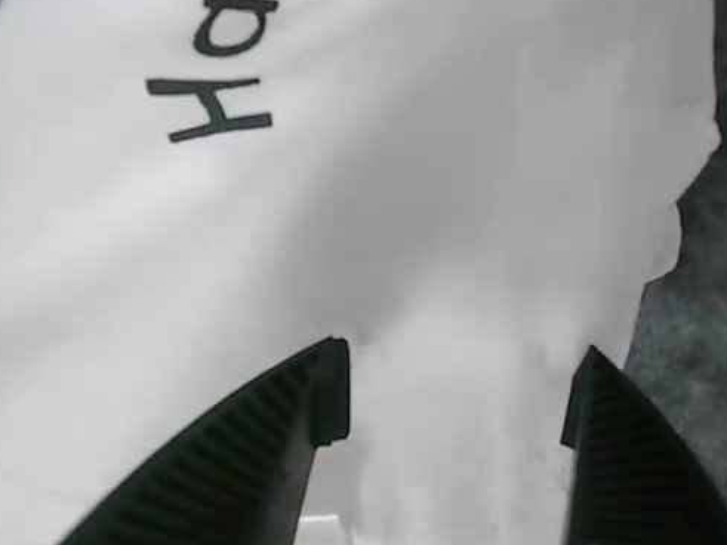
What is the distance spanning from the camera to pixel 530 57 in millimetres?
134

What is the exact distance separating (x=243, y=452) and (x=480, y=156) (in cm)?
7.6

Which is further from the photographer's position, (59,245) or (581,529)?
(59,245)

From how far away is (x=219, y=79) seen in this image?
0.140 metres

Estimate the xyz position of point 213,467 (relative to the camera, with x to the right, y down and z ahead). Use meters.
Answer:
(-0.023, 0.031, 0.108)

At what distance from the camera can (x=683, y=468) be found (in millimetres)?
103

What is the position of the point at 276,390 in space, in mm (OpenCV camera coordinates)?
(-16, 22, 127)

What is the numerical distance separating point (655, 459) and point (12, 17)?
0.465 feet

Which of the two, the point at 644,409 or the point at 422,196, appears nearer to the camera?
the point at 644,409

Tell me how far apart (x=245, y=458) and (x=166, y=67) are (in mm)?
82

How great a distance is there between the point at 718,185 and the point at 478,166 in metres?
0.048

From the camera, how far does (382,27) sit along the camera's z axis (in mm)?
133

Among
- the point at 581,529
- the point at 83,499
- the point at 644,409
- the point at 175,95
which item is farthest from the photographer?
the point at 83,499

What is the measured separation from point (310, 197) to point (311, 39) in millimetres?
33

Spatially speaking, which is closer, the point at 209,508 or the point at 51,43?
the point at 209,508

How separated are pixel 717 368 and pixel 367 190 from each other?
8.5 cm

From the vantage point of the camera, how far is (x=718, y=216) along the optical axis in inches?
5.19

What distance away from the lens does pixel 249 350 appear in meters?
0.159

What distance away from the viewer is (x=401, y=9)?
0.132 meters

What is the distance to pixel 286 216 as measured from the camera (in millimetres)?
148

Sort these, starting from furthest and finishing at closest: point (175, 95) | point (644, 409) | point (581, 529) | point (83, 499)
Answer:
point (83, 499) → point (175, 95) → point (644, 409) → point (581, 529)

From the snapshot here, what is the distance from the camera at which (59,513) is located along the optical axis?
0.569 feet

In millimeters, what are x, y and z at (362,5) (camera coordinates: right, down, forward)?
(0, -53, 132)
